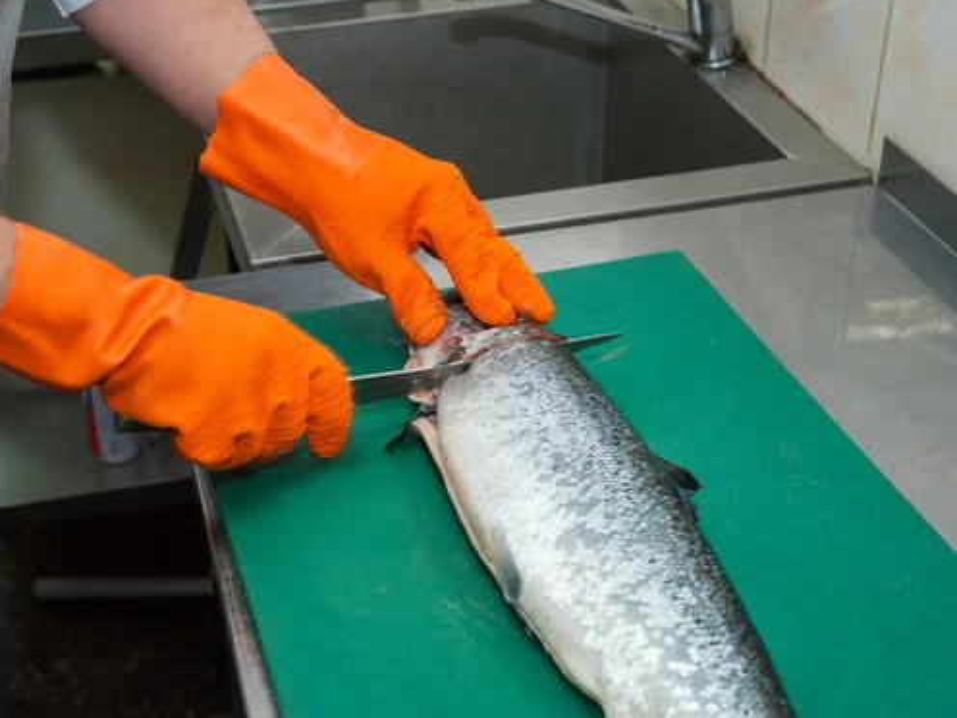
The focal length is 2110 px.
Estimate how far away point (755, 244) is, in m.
1.582
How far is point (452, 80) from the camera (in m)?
1.949
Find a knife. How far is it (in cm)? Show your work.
Position in the image: (396, 383)
Endpoints: (118, 429), (616, 336)
Apparent size = √((616 − 118)² + (429 − 336)²) = 507 px
True size ≈ 33.7 cm
Distance = focal length × true size ÷ apparent size = 2110 × 33.7 ÷ 507 = 140.3 cm
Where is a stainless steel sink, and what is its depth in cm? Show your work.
Position in the image: (541, 109)
Endpoints: (280, 51), (859, 166)
Apparent size = √((859 − 280)² + (166 − 51)²) = 590 px
True size ≈ 54.1 cm
Distance = focal length × true size ÷ apparent size = 2110 × 54.1 ÷ 590 = 193.5 cm
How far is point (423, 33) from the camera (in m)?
1.929
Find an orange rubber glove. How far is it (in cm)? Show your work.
Position in the image: (168, 356)
Endpoints: (6, 298), (350, 421)
Apparent size = √((350 − 6)² + (421 − 298)²) = 365 px
True size ≈ 22.8 cm
Distance = focal length × true size ÷ apparent size = 2110 × 22.8 ÷ 365 = 131.8 cm
